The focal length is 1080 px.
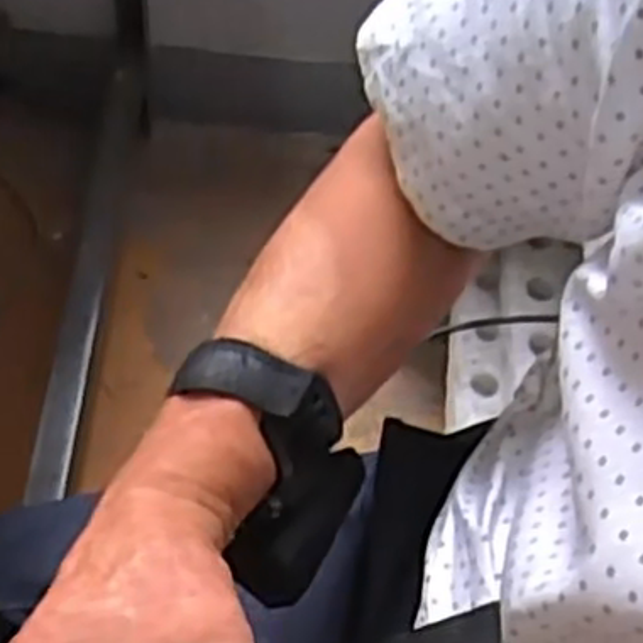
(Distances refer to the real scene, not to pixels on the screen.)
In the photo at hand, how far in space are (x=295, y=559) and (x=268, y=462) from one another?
0.173ft

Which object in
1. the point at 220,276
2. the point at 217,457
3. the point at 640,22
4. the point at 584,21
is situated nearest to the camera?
the point at 640,22

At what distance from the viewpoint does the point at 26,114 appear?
1.502 metres

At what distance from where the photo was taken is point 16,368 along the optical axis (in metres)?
1.290

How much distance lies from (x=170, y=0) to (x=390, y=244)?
104.1 cm

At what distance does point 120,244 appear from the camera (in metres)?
1.430

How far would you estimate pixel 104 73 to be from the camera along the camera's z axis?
1516 millimetres

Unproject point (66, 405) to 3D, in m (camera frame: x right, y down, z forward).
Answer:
(-0.271, 0.089, 1.147)

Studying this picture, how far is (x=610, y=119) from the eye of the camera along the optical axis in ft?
0.984

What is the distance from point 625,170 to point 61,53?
1.275 meters

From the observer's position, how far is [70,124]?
153.6cm

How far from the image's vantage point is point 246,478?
377 mm

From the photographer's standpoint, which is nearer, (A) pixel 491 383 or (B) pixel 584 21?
(B) pixel 584 21

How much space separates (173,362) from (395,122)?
3.235ft

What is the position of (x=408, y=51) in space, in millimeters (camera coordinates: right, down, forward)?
(31, -96, 390)

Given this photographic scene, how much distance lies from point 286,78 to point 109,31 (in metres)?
0.248

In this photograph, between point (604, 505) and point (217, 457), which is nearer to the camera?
point (604, 505)

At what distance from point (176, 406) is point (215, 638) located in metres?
0.102

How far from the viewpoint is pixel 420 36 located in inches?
15.19

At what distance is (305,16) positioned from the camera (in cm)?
141.4

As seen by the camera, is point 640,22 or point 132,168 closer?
point 640,22

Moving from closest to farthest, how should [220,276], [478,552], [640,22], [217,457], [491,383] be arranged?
[640,22], [217,457], [478,552], [491,383], [220,276]

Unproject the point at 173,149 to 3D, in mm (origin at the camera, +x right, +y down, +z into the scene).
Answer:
(-213, -246, 1559)
